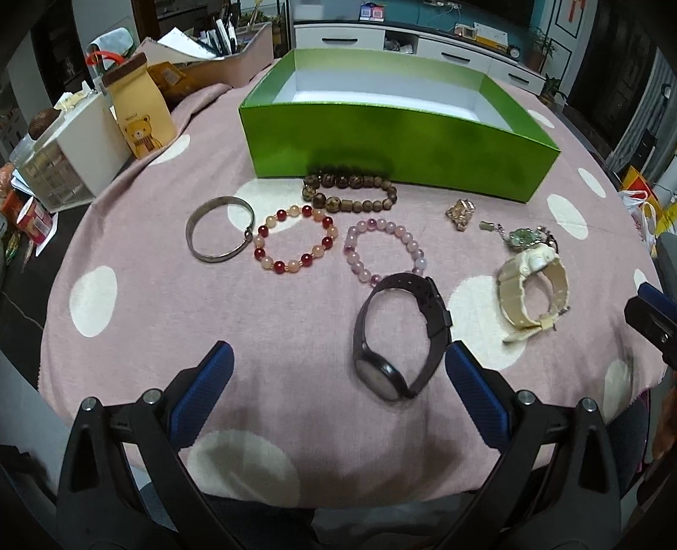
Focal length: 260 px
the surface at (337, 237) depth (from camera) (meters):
0.187
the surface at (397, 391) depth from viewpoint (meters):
0.113
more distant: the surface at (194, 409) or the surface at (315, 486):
surface at (315, 486)
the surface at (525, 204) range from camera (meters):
0.215
